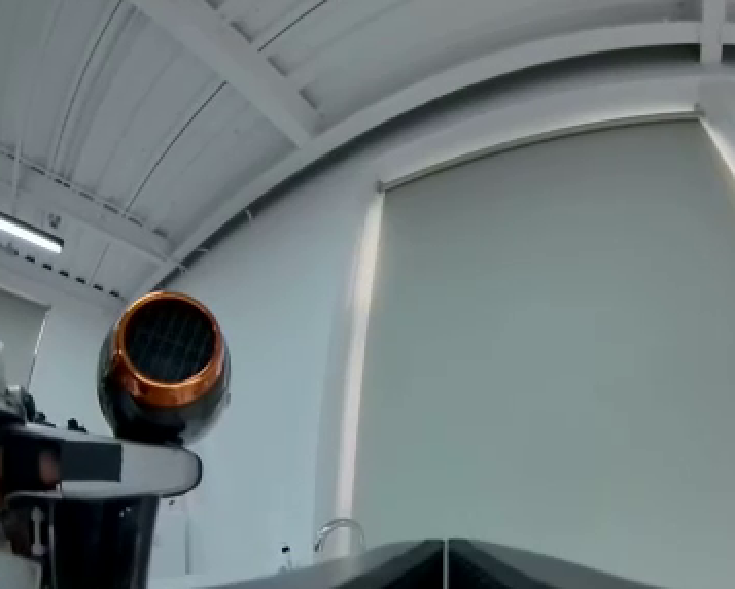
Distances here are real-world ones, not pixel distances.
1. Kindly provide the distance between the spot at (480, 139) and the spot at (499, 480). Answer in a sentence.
It comes to 140.4 cm.
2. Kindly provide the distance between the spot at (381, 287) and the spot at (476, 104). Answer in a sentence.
It comes to 94.9 cm.
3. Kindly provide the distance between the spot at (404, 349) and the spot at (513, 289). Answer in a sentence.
It comes to 44.1 cm.
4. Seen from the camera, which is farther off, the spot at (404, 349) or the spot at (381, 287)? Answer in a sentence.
It's the spot at (381, 287).
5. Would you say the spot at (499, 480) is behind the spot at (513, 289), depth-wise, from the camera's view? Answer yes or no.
no
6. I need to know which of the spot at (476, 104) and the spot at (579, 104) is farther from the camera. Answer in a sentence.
The spot at (476, 104) is farther.
